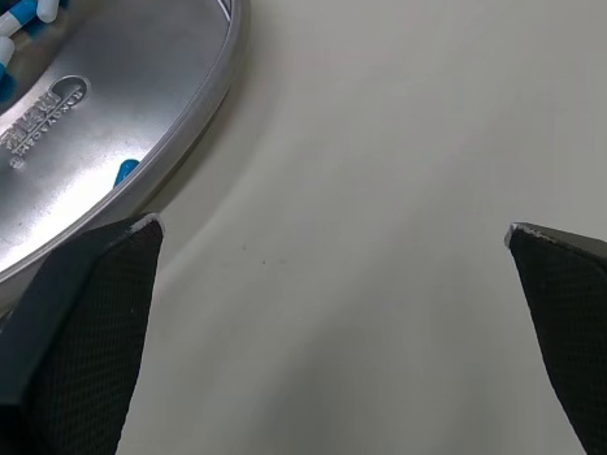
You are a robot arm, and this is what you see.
[request] At what distance from the camera does pixel (118, 187) appear? (in cm) Just the number.
[reply] 13.9
[request] Depth estimate for pixel (256, 56), please. (in cm) Just the number.
[reply] 18.2
[request] the depth at pixel (107, 29)? (in cm) Just the number.
[reply] 18.8
[request] Tell me if pixel (328, 326) is beyond 6 cm from the camera.
[reply] yes
[request] Say the depth of pixel (81, 247). (in cm) Just the number.
[reply] 7.4
[request] Taking pixel (146, 193) as the reference, how far behind it is pixel (256, 3) in depth? (in cm) Just the number.
[reply] 4.9
